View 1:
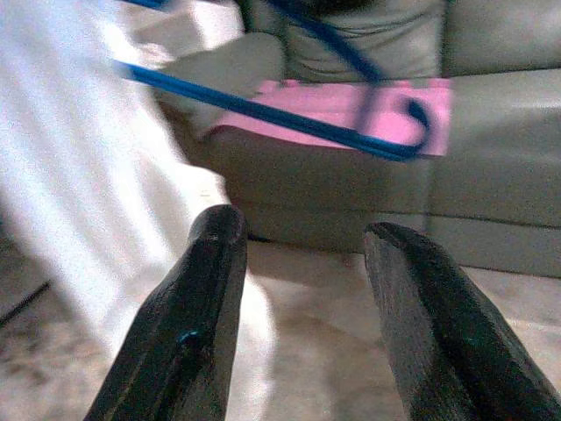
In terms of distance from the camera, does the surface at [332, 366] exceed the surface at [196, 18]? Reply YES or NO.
NO.
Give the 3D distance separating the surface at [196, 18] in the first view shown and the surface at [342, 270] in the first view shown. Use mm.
Approximately 794 mm.
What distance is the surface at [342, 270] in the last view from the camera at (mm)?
Approximately 974 mm.
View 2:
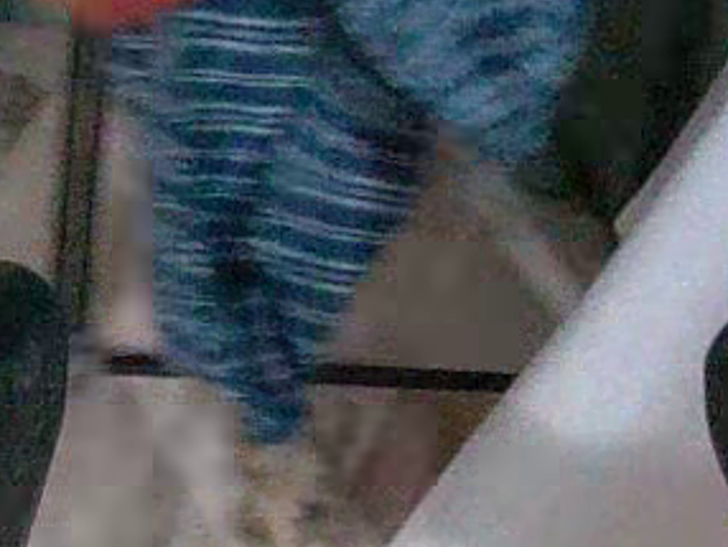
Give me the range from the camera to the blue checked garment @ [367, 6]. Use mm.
Approximately 313 mm.
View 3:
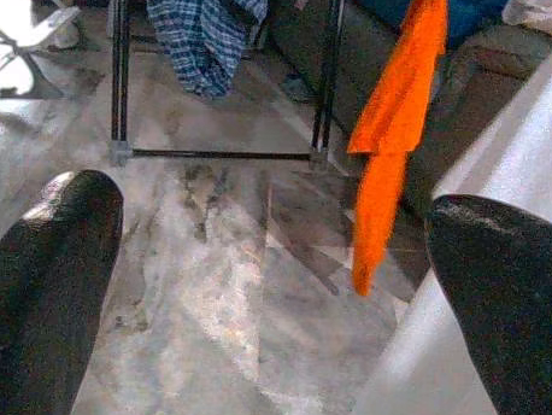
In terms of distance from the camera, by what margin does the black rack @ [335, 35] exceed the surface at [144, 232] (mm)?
Approximately 217 mm.
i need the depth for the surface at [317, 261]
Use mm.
Approximately 1113 mm.
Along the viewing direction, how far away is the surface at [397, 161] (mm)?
Approximately 808 mm.
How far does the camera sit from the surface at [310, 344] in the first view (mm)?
Approximately 839 mm.
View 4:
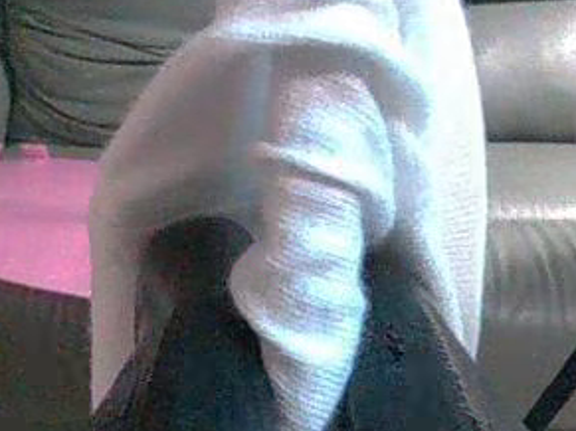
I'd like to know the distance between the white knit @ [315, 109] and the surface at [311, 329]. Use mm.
Approximately 19 mm.
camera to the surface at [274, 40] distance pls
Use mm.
Approximately 72 mm.
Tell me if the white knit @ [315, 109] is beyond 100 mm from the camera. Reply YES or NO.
NO.
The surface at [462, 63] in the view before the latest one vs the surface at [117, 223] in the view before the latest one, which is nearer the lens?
The surface at [117, 223] in the view before the latest one.
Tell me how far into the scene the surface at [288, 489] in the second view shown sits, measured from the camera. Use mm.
Approximately 902 mm.
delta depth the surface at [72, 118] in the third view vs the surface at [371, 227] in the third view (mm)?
Approximately 390 mm.
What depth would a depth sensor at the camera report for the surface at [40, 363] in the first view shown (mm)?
Approximately 900 mm.
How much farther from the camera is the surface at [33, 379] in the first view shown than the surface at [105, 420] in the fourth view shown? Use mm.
810 mm.
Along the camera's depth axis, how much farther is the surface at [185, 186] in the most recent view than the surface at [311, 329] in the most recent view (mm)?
Approximately 20 mm.
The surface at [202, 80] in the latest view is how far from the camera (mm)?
Approximately 78 mm.
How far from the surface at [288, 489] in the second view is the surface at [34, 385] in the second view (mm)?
Approximately 833 mm.
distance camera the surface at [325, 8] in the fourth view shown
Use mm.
Approximately 72 mm.
